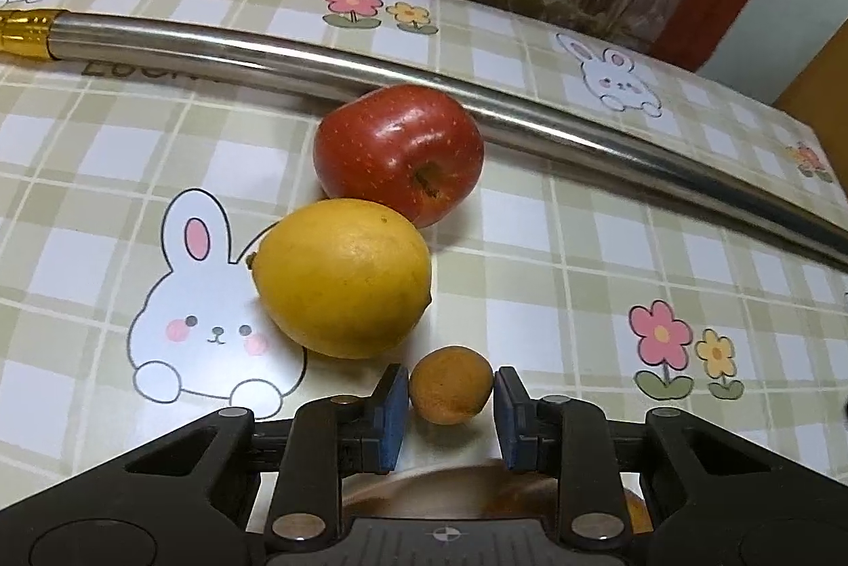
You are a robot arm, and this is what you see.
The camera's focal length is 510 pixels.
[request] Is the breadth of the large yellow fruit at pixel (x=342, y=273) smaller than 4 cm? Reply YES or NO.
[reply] NO
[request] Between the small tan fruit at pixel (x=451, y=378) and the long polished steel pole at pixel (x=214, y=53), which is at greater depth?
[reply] the long polished steel pole
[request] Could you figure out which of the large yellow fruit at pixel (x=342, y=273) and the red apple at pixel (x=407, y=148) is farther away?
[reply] the red apple
